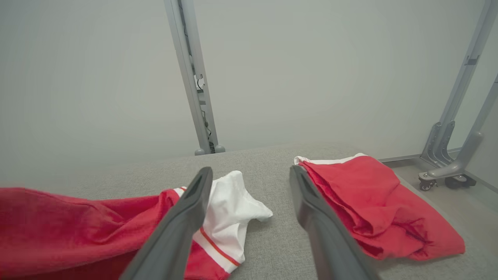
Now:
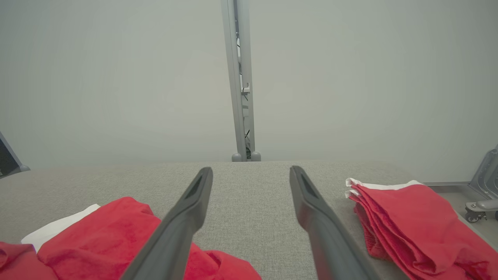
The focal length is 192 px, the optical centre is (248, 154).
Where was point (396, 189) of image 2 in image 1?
[342, 162]
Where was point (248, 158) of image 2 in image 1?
[212, 152]
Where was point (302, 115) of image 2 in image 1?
[261, 104]
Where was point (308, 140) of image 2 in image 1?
[270, 129]
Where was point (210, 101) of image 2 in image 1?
[163, 97]
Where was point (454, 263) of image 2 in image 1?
[393, 224]
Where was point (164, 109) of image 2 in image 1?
[114, 109]
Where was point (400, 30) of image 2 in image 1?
[343, 15]
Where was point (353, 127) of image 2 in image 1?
[311, 113]
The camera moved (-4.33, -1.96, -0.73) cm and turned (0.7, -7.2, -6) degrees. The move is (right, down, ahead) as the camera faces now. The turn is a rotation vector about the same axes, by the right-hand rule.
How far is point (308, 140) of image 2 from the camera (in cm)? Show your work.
Same point in image 1: (270, 129)
Lens distortion: small
Without the rotation = (270, 129) rotated by (-0.7, 7.2, 6) degrees = (297, 135)
Shift in x = 297 − 308 = -11 px
Pixels from centre = 297 − 248 = 49 px
Depth = (focal length × move right − pixels from centre × move ahead) / shift = (192 × (-4.33) − 49 × (-0.73)) / (-11) = (-831.36 − (-35.77)) / (-11) = -795.59 / (-11) = 72.3 cm
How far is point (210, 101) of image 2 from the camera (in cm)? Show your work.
Same point in image 1: (163, 97)
Lens distortion: small
Without the rotation = (163, 97) rotated by (-0.7, 7.2, 6) degrees = (197, 95)
Shift in x = 197 − 210 = -13 px
Pixels from centre = 197 − 248 = -51 px
Depth = (focal length × move right − pixels from centre × move ahead) / shift = (192 × (-4.33) − (-51) × (-0.73)) / (-13) = (-831.36 − 37.23) / (-13) = -868.59 / (-13) = 66.8 cm
